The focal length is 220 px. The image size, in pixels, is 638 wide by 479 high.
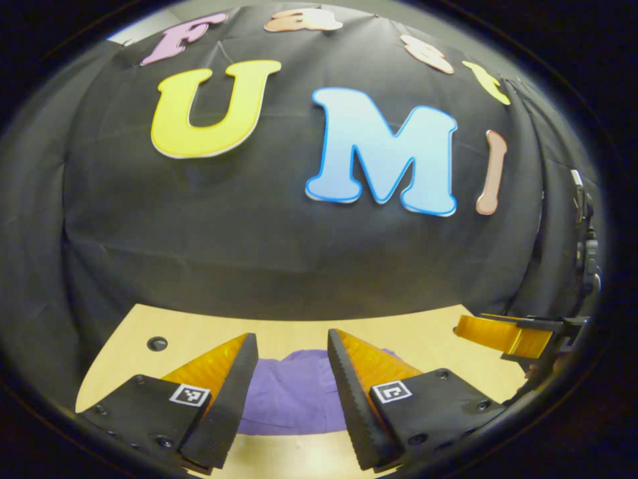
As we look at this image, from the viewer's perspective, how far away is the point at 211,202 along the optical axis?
0.470 meters

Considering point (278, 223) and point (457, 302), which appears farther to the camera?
point (457, 302)

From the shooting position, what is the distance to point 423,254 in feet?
1.920

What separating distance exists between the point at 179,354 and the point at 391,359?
53.9 centimetres

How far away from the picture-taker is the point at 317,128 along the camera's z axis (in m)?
0.448

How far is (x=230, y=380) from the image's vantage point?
0.073m

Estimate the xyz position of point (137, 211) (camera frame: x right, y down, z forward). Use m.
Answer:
(-0.515, -0.098, 0.442)

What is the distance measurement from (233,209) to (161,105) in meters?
0.430

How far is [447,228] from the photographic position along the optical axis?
559mm

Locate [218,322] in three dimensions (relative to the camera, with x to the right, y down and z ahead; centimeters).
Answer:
(-28.8, 28.0, 53.2)

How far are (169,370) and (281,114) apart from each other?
2.496 feet

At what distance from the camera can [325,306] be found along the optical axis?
0.599 m

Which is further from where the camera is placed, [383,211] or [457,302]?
[457,302]

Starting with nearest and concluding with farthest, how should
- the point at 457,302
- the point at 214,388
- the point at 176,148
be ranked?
the point at 214,388 < the point at 176,148 < the point at 457,302

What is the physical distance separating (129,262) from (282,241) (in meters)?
0.527

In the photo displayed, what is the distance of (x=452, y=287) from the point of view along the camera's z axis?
0.635 m

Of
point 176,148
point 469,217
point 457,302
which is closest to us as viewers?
point 176,148

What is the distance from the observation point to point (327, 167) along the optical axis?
473 mm

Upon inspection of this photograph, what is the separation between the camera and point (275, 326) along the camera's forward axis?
1.828ft

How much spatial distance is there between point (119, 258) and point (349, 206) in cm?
75.0

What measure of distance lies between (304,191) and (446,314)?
2.260 ft

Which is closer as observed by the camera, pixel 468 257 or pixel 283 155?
pixel 283 155

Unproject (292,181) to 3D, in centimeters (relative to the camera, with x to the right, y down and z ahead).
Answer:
(-6.1, -15.4, 48.0)
